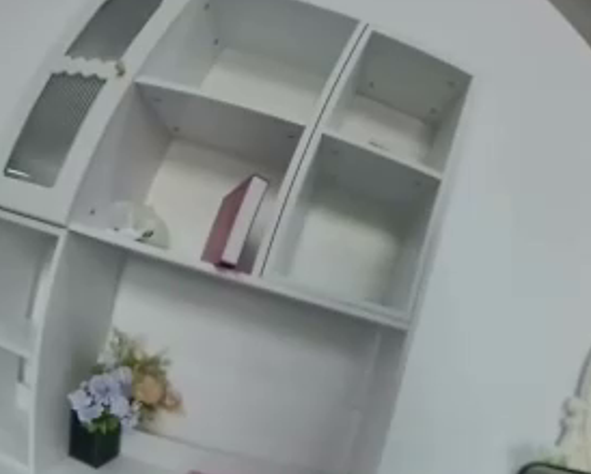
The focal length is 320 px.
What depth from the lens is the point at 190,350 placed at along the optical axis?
0.809 m

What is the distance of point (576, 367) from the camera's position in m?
0.717

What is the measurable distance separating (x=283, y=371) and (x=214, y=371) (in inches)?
6.81

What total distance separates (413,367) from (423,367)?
32 mm

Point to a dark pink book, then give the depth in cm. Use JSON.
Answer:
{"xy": [236, 222], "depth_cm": 58.0}

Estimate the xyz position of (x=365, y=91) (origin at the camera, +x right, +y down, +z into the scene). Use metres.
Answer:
(0.174, -0.416, 0.917)

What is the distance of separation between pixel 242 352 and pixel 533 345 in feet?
2.745

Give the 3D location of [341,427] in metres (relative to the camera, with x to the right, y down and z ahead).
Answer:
(0.093, 0.479, 0.733)

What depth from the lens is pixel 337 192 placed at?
0.879 meters

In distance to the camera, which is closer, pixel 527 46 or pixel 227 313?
pixel 227 313

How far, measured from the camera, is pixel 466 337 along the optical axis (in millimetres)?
763

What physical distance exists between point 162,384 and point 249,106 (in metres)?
0.645

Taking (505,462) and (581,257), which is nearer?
(505,462)

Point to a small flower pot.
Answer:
[106, 408]

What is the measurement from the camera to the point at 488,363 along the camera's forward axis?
29.19 inches

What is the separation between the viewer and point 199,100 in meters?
0.708

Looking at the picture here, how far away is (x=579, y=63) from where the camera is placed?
997 mm

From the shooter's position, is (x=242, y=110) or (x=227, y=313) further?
(x=227, y=313)

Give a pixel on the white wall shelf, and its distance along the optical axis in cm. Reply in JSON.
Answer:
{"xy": [331, 274], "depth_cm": 83.1}

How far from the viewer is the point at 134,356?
76.6cm
